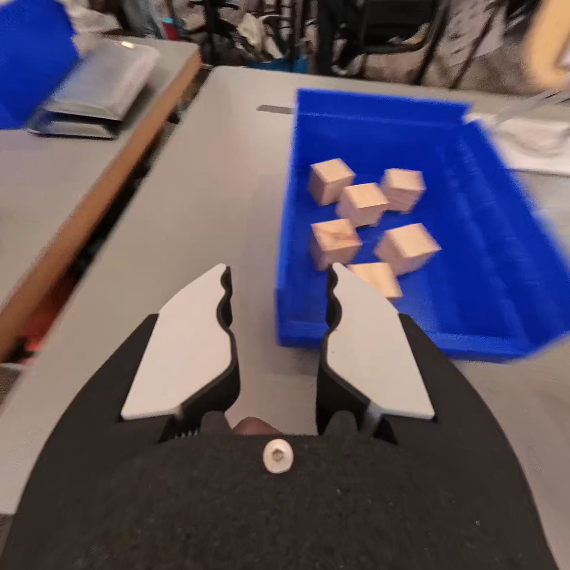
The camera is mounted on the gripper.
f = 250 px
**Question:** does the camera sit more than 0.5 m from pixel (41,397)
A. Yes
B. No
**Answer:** B

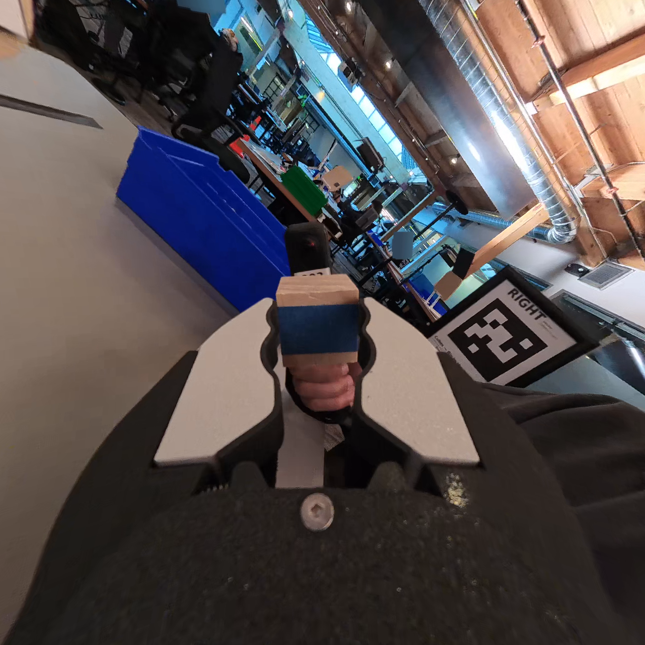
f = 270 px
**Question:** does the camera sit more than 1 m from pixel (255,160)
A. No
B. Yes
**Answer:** B

